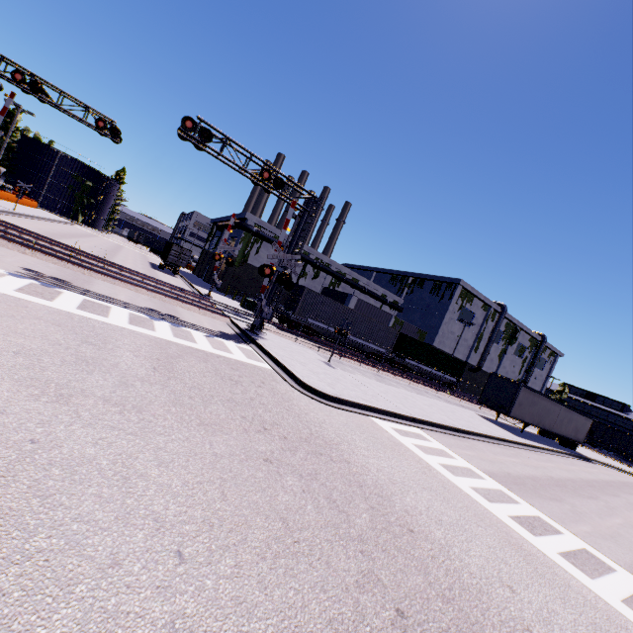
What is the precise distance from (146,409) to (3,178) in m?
58.0

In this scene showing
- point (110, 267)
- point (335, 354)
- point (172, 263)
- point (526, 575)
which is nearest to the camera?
point (526, 575)

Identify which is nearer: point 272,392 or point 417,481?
point 417,481

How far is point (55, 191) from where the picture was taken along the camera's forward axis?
6488cm

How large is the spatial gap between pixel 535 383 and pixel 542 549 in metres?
75.1

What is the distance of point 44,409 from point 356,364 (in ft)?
71.6

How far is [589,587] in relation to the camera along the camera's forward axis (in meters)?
5.88

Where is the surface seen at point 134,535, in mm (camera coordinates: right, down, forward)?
(-1765, 2118, 3061)

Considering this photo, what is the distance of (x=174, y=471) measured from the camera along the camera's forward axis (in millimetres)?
4199

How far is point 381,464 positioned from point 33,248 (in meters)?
17.6

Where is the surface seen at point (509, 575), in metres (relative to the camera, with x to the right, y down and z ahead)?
(3.15, 4.22, 5.16)

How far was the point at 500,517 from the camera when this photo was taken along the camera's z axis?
24.2 feet

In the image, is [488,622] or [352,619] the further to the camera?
[488,622]

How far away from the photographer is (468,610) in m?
3.97

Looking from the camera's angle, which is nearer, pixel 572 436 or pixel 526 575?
pixel 526 575

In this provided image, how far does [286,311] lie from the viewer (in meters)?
28.4

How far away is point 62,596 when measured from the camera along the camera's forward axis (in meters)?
2.34

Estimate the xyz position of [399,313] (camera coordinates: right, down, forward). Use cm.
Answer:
(1468, -62, 5625)

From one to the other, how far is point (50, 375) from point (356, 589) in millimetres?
5515

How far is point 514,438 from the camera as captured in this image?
68.0 ft

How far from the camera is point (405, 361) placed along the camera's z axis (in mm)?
34531

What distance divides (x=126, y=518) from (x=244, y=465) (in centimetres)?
202

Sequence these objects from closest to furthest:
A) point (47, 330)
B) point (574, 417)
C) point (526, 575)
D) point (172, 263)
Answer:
1. point (526, 575)
2. point (47, 330)
3. point (574, 417)
4. point (172, 263)
